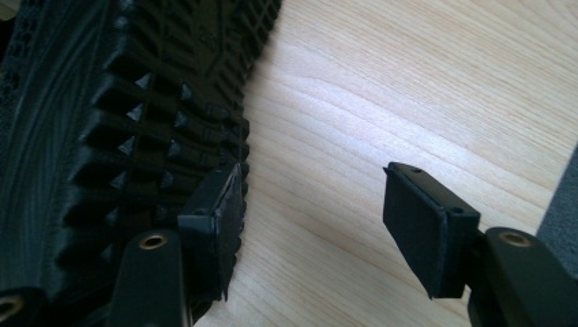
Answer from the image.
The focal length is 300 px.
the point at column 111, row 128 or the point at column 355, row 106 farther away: point at column 355, row 106
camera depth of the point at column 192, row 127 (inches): 4
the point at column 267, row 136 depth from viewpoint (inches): 6
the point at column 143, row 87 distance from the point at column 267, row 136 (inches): 3
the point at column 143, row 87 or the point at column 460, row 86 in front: point at column 143, row 87
